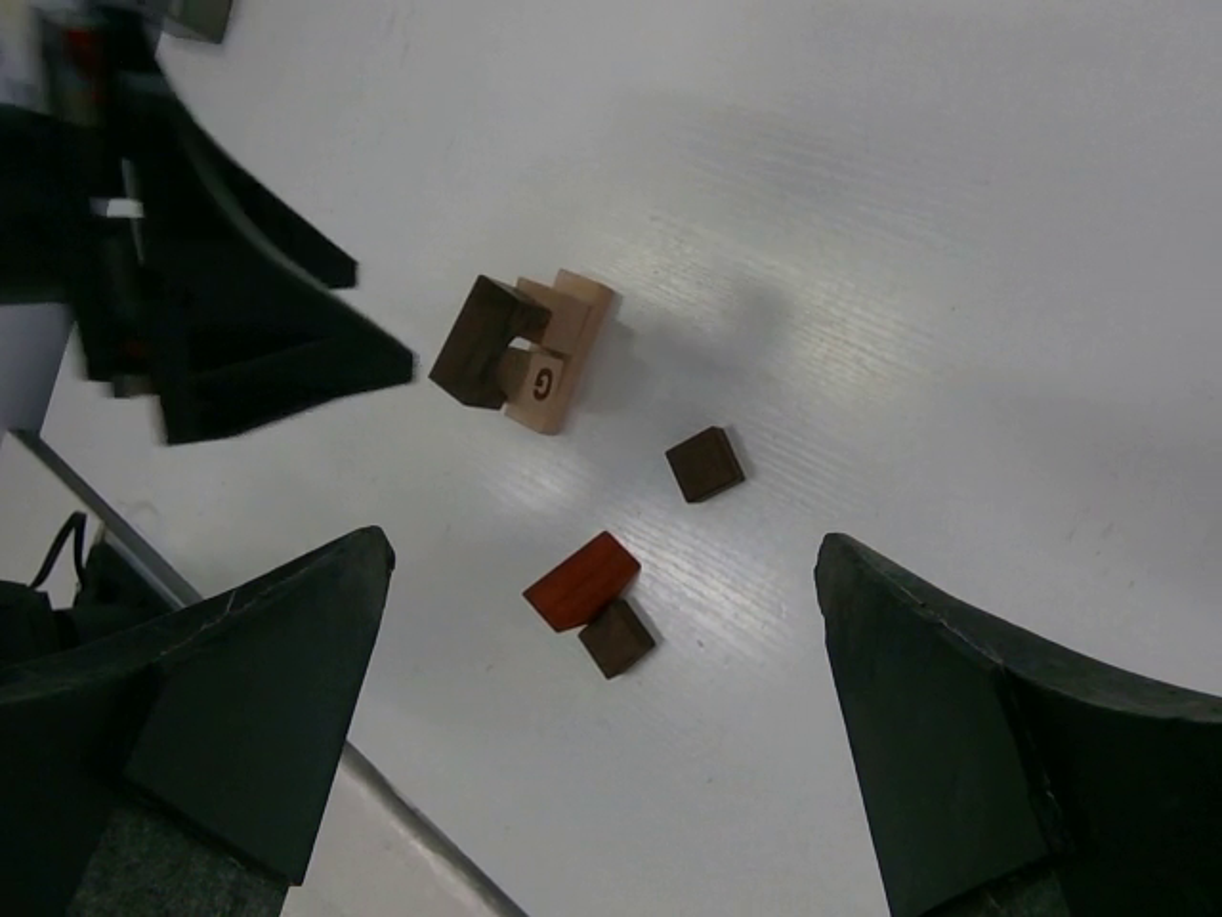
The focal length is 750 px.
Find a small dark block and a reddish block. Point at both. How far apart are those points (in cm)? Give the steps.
Small dark block: pixel (707, 467), depth ≈ 37.4 cm
Reddish block: pixel (596, 574), depth ≈ 40.0 cm
Offset in the image plane ≈ 8.0 cm
Depth offset = 40.0 - 37.4 = 2.6 cm
Total distance = √(offset in the image plane² + depth offset²) = √(8.0² + 2.6²) = 8.4 cm
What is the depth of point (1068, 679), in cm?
7.7
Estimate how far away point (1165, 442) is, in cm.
29.7
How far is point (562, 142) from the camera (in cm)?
44.1
